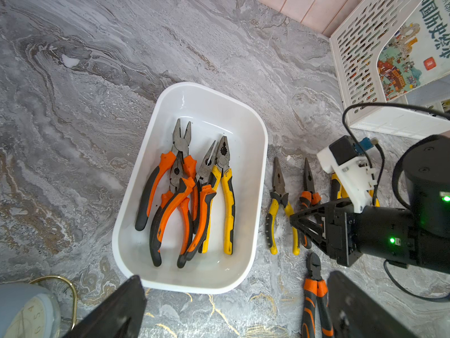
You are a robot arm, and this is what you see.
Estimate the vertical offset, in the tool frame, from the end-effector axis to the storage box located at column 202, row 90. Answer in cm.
Up by 6.4 cm
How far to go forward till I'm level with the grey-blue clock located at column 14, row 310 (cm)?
2.5 cm
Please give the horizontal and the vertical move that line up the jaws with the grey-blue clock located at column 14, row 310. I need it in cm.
Left by 17.6 cm and down by 7.1 cm
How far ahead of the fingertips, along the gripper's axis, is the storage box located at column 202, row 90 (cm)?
23.1 cm
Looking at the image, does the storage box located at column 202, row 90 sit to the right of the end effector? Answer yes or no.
No
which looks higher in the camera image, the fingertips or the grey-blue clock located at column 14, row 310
The fingertips
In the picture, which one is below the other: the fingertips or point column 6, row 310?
Point column 6, row 310
